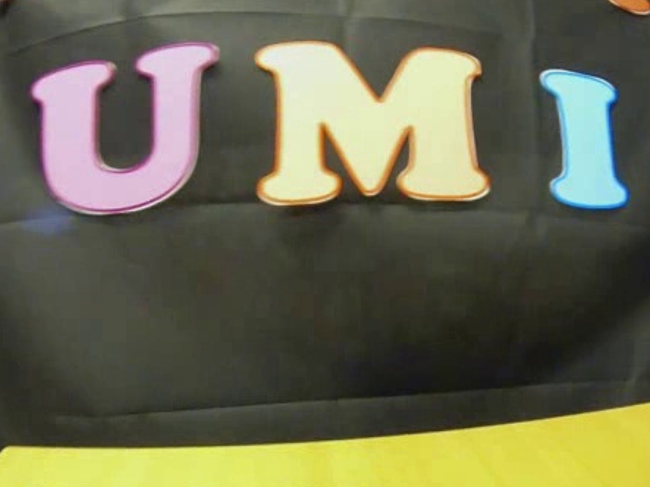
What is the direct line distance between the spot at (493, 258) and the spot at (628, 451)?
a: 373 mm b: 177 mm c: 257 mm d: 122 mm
a
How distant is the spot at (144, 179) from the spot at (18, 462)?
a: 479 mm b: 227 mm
a
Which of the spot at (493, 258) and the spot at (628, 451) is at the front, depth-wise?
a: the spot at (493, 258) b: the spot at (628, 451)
b
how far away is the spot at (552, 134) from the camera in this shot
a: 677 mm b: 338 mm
a
